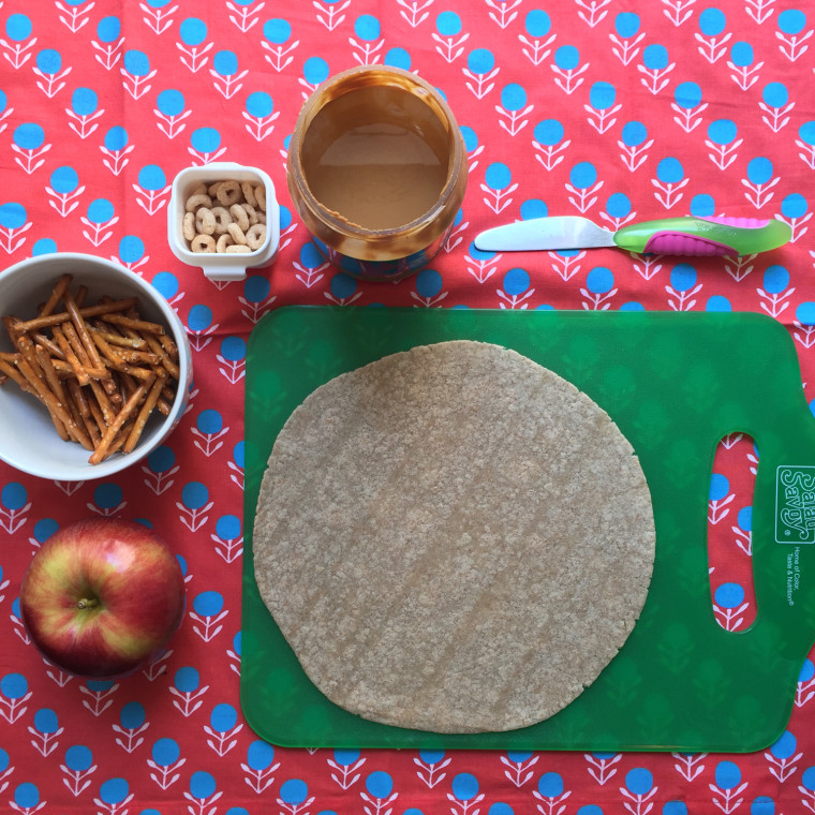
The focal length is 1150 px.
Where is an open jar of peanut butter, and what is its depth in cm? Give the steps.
Pixel: (376, 171)
Opposite edges: (370, 65), (385, 278)
Size in the image = √((385 - 370)² + (278 - 65)²) = 214 px
True size ≈ 10.0 cm
Distance = focal length · true size / size in the image = 1150 · 10.0 / 214 = 53.7 cm
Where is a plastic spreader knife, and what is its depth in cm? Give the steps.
Pixel: (640, 235)
Opposite edges: (475, 239), (790, 235)
Size in the image = √((790 - 475)² + (239 - 235)²) = 315 px
True size ≈ 16.2 cm
Distance = focal length · true size / size in the image = 1150 · 16.2 / 315 = 59.1 cm
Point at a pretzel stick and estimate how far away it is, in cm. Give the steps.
Pixel: (83, 312)
Opposite edges: (14, 327), (137, 301)
Size in the image = √((137 - 14)² + (327 - 301)²) = 126 px
True size ≈ 6.1 cm
Distance = focal length · true size / size in the image = 1150 · 6.1 / 126 = 55.7 cm
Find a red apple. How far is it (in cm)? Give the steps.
Pixel: (103, 597)
Opposite edges: (32, 638), (172, 554)
Size in the image = √((172 - 32)² + (638 - 554)²) = 163 px
True size ≈ 7.8 cm
Distance = focal length · true size / size in the image = 1150 · 7.8 / 163 = 55.0 cm
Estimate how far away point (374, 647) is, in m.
0.59
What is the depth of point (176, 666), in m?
0.59
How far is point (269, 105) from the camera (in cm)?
59.9
